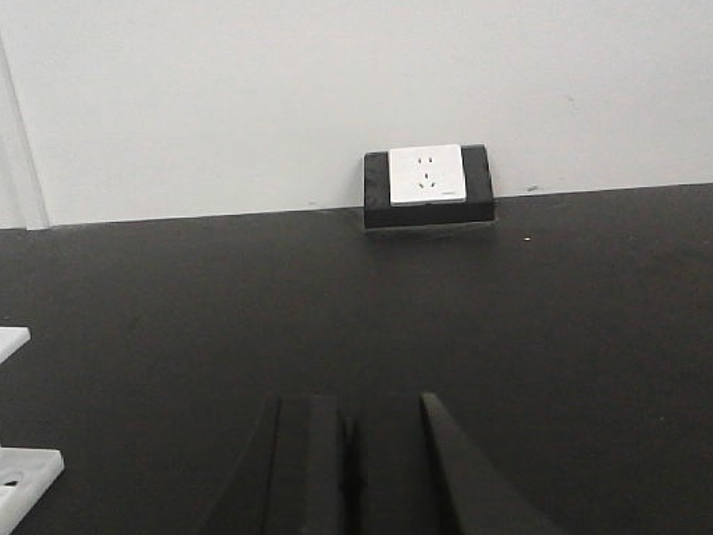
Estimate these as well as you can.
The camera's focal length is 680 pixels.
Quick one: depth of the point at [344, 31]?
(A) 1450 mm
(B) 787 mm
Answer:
(B) 787 mm
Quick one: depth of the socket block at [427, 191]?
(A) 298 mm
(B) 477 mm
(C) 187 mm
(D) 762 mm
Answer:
(D) 762 mm
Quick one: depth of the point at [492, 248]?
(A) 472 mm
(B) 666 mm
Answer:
(B) 666 mm
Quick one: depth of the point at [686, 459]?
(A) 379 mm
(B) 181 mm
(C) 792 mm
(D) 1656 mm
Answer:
(A) 379 mm
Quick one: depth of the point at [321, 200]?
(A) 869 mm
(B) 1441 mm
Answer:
(A) 869 mm
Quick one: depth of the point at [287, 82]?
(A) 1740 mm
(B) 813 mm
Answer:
(B) 813 mm
